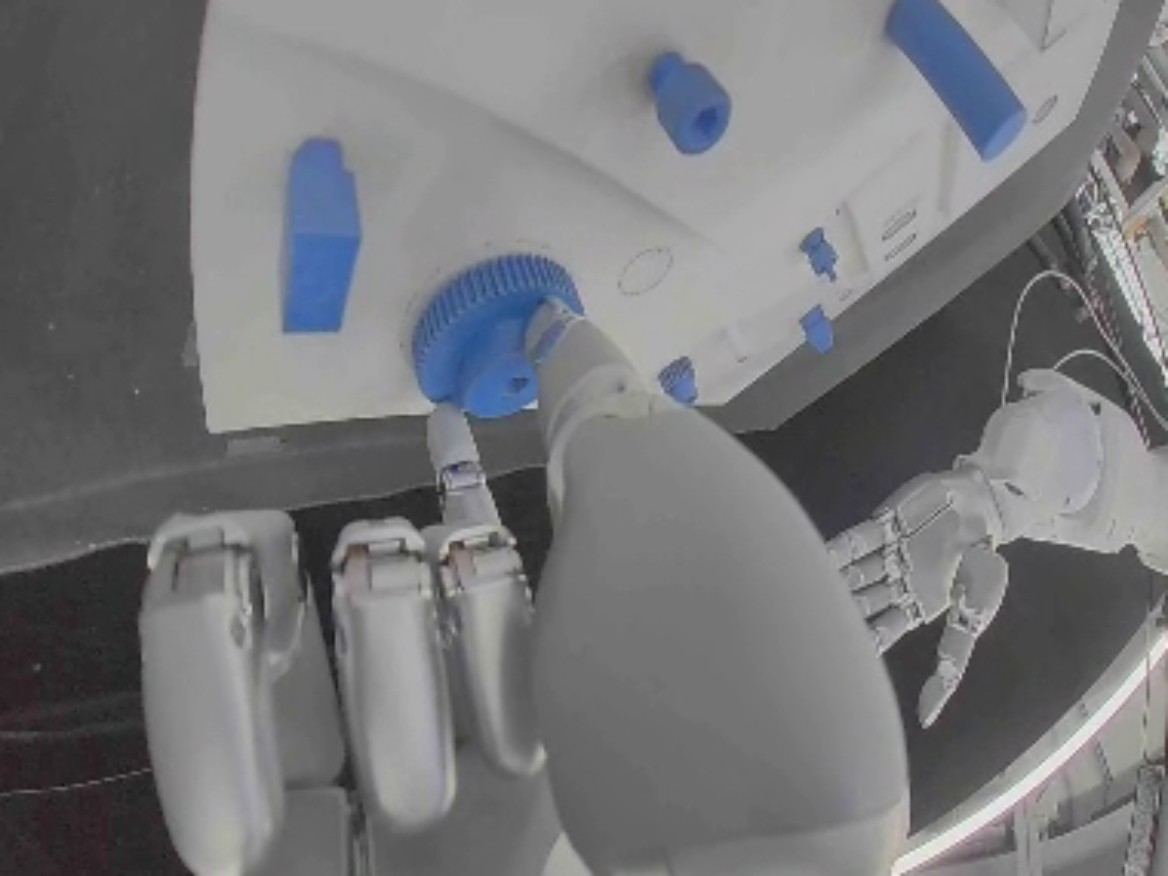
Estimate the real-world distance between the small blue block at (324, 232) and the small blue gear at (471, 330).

About 7.0 cm

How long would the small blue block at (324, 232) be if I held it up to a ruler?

About 3.3 cm

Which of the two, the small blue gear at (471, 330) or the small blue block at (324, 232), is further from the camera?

The small blue gear

